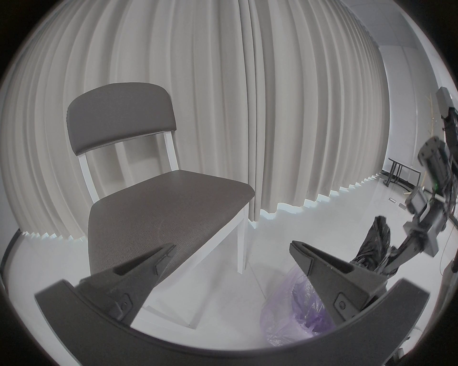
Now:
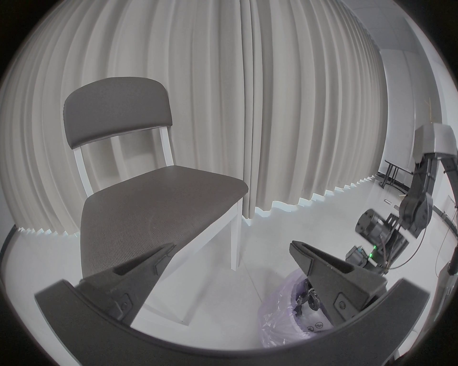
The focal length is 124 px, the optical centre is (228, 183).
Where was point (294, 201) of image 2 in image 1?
[300, 203]
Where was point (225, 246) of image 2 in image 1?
[230, 249]
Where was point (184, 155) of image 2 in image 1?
[188, 159]
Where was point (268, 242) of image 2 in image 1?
[274, 244]
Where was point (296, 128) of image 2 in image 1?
[300, 129]
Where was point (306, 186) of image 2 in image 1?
[311, 187]
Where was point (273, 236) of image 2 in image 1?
[278, 239]
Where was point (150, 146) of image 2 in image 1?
[155, 150]
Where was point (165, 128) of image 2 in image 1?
[169, 132]
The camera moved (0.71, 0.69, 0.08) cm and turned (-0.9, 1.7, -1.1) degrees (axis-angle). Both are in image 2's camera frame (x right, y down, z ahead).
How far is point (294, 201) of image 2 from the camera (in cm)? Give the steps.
Same point in image 1: (300, 203)
Lens distortion: too large to triangulate
Depth by eye: about 88.4 cm
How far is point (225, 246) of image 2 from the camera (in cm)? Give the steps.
Same point in image 1: (230, 249)
Lens distortion: too large to triangulate
Depth by eye: about 63.3 cm
